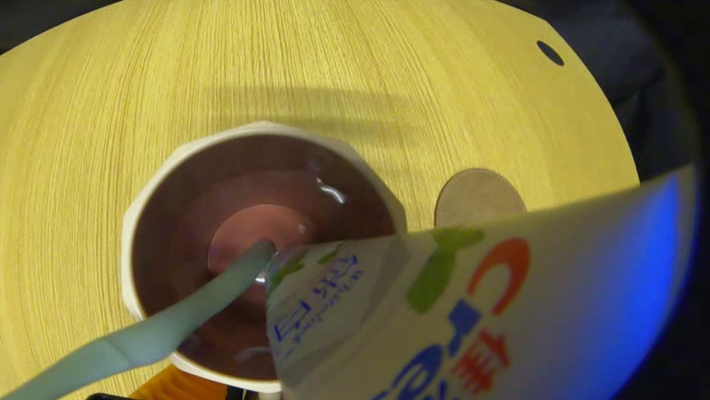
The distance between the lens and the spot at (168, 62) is 19.7 cm.
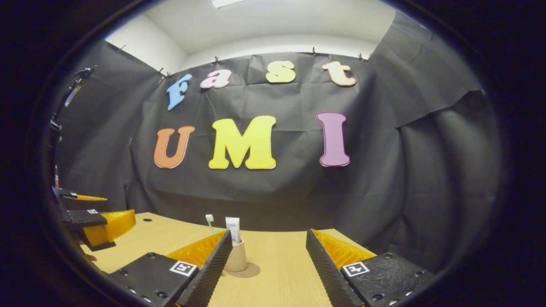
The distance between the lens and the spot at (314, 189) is 65.0 cm.
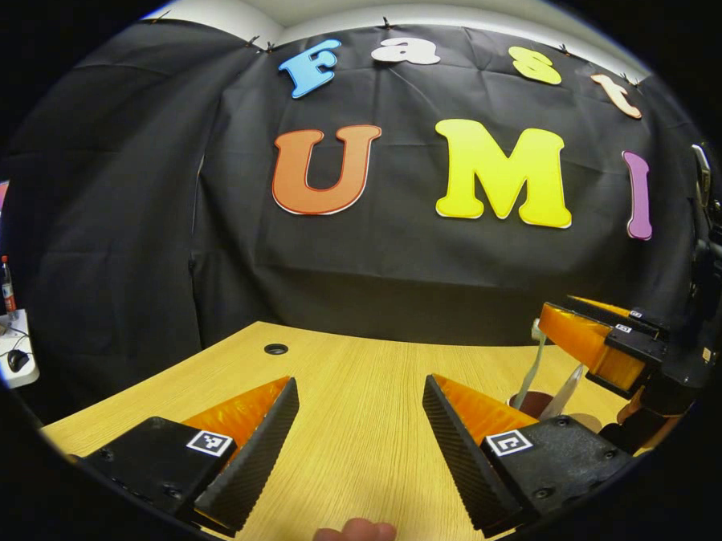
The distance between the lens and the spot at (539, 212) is 48.2 cm.
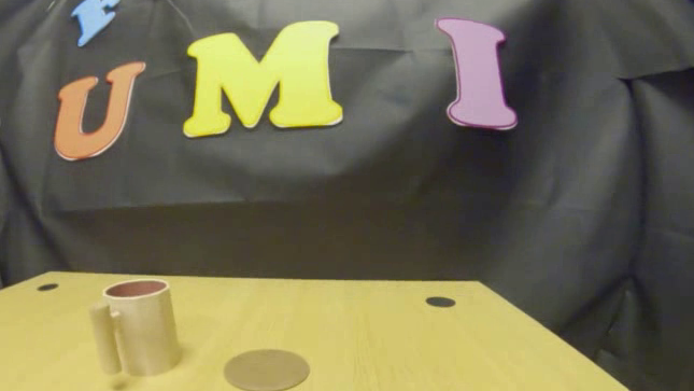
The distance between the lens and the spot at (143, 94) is 74.9 cm.
